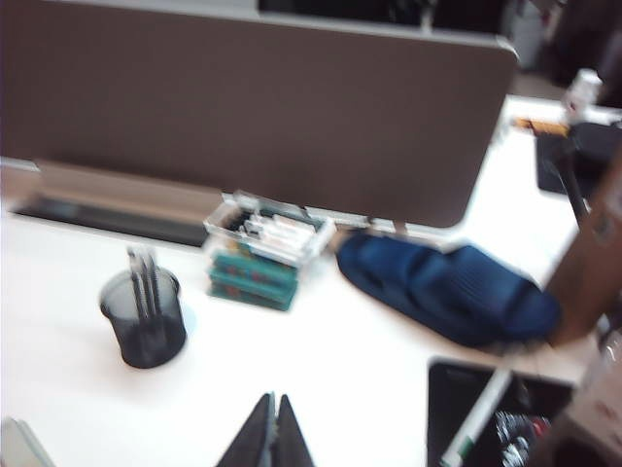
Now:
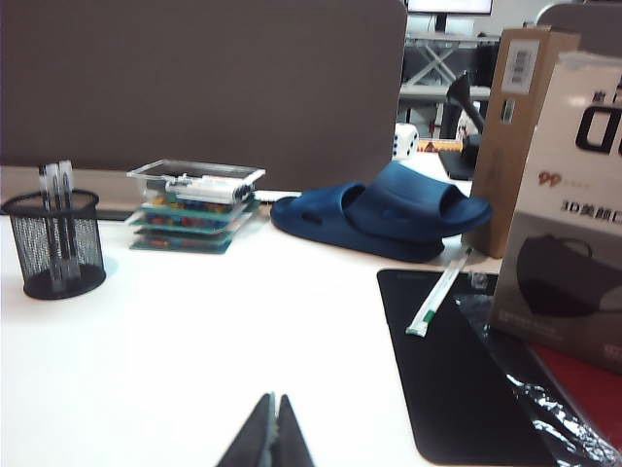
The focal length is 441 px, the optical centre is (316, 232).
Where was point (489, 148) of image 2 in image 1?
[577, 255]
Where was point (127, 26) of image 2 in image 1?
[206, 52]
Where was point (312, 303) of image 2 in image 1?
[361, 403]
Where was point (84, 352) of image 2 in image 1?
[169, 447]
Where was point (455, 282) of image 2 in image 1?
[500, 393]
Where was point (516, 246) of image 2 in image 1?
[560, 441]
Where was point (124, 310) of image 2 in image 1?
[201, 391]
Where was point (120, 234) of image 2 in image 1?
[198, 271]
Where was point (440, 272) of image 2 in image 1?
[490, 372]
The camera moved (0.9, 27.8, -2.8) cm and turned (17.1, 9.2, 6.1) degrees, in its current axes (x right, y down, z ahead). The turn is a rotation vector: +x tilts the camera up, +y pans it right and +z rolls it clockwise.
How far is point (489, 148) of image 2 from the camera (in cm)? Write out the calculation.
In image 1: (577, 255)
Lens distortion: small
Corrected for the turn = (577, 255) rotated by (-17.1, -9.2, -6.1) degrees = (507, 361)
Shift in y = 361 - 148 = 213 px
Pixels from centre = 361 - 232 = 129 px
Depth = (focal length · move down - pixels from centre · move ahead) / shift = (441 · 27.8 - 129 · (-2.8)) / 213 = (12259.8 - (-361.2)) / 213 = 12621 / 213 = 59.3 cm
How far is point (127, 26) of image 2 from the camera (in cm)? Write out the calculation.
In image 1: (206, 52)
Lens distortion: small
Corrected for the turn = (206, 52) rotated by (-17.1, -9.2, -6.1) degrees = (126, 203)
Shift in y = 203 - 26 = 177 px
Pixels from centre = 203 - 232 = -29 px
Depth = (focal length · move down - pixels from centre · move ahead) / shift = (441 · 27.8 - (-29) · (-2.8)) / 177 = (12259.8 - 81.2) / 177 = 12178.6 / 177 = 68.8 cm
